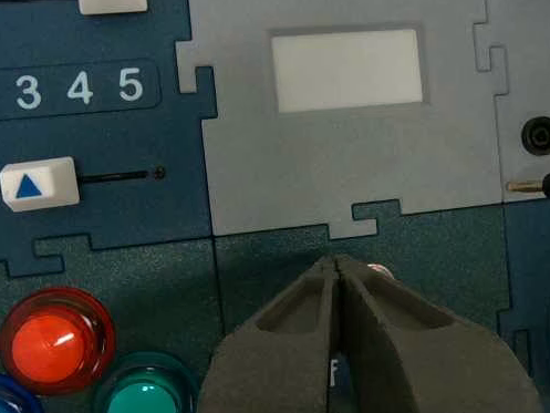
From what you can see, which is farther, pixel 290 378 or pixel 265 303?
pixel 265 303

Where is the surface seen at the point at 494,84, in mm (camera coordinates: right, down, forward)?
(75, -42, 158)

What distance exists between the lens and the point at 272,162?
0.15 metres

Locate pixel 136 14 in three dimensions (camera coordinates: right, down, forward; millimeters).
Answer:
(-42, -59, 148)

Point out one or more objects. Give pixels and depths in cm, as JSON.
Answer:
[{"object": "white screen", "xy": [346, 70], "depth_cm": 15.4}]

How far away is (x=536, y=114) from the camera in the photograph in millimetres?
159

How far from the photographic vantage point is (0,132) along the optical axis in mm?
147

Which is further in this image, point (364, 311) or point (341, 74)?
point (341, 74)

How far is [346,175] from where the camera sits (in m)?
0.16

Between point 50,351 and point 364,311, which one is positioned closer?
point 364,311

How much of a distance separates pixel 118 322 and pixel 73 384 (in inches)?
0.85

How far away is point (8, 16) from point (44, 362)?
0.336ft

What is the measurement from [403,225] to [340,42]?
0.209ft

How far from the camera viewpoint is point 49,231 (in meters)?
0.15

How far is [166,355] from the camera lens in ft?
0.51

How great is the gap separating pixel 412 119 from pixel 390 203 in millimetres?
29

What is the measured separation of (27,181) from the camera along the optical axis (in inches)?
5.27

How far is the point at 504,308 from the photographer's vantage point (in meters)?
0.16
